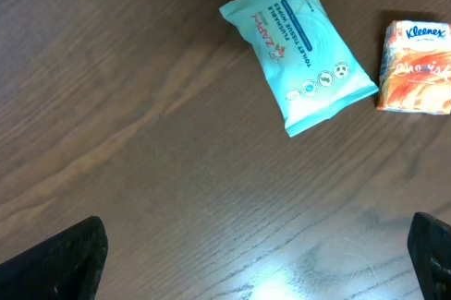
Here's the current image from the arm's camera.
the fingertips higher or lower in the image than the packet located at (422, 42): lower
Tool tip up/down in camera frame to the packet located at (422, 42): up
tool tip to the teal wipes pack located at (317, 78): 18.4 centimeters
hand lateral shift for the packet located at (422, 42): right by 13.6 centimeters
